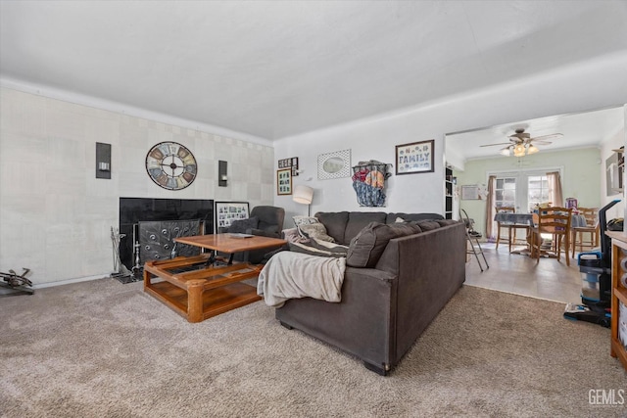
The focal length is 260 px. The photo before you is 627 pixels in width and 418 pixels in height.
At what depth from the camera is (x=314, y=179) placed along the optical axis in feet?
16.6

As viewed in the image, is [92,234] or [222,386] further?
[92,234]

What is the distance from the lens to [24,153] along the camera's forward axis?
3.00 meters

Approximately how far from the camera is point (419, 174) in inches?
148

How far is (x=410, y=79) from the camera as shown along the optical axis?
2.93 meters

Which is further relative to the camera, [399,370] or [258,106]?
[258,106]

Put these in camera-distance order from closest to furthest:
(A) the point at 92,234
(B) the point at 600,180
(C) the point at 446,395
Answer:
(C) the point at 446,395
(A) the point at 92,234
(B) the point at 600,180

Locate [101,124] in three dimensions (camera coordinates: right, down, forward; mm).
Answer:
(-2902, -1153, 3521)

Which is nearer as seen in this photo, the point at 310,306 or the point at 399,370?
the point at 399,370

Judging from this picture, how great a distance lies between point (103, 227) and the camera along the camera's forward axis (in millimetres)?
3537

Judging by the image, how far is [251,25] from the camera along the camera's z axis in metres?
2.05

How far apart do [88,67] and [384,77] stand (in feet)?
10.3

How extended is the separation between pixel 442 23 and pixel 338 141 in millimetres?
2779

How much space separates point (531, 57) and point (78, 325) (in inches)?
184

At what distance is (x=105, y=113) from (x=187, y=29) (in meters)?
2.36

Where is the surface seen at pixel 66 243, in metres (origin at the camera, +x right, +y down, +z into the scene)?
(-3.13, 0.43, 3.25)

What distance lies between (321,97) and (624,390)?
3560 mm

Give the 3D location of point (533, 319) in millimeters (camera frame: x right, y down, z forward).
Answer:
(1877, 945, 2197)

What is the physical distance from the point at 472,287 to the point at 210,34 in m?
3.81

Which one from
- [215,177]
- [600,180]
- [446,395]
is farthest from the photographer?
[600,180]

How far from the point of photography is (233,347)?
177cm

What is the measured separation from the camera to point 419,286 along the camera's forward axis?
5.87ft

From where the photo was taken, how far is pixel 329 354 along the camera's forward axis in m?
1.67
